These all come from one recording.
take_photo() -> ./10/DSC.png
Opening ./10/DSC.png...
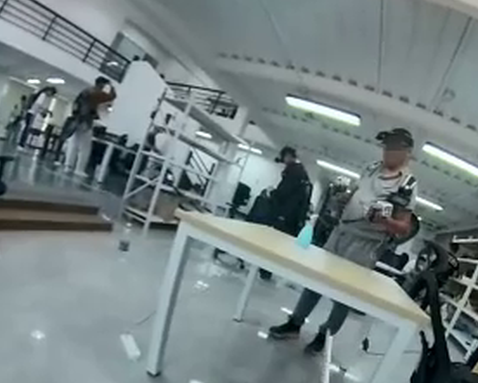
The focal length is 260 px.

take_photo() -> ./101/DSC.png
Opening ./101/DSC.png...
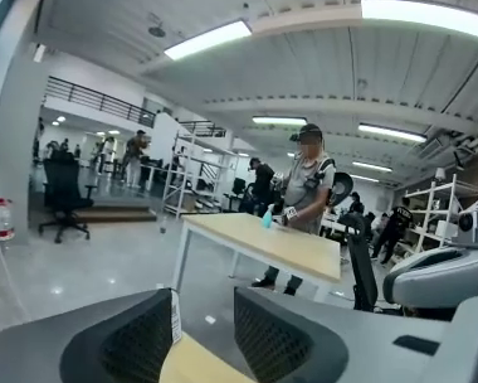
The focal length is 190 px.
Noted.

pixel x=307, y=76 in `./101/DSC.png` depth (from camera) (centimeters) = 260
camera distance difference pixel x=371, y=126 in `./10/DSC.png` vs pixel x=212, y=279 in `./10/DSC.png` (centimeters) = 138
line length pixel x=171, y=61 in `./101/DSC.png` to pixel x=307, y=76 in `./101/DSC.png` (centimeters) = 203
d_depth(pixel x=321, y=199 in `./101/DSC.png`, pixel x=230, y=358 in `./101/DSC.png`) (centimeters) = 63
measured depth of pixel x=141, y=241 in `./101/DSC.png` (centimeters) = 226
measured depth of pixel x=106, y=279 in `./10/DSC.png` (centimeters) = 186
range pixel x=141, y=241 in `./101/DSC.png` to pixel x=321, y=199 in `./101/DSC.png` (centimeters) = 218
